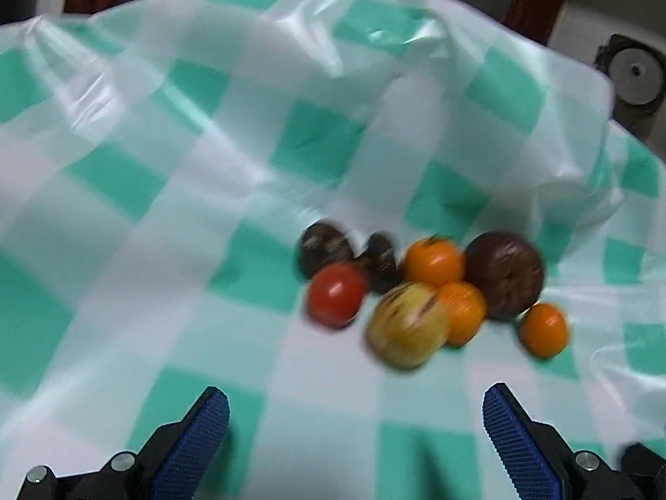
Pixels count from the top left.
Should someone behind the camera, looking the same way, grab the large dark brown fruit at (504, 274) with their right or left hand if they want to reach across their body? left
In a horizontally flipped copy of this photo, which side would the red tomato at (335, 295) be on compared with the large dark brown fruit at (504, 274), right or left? right
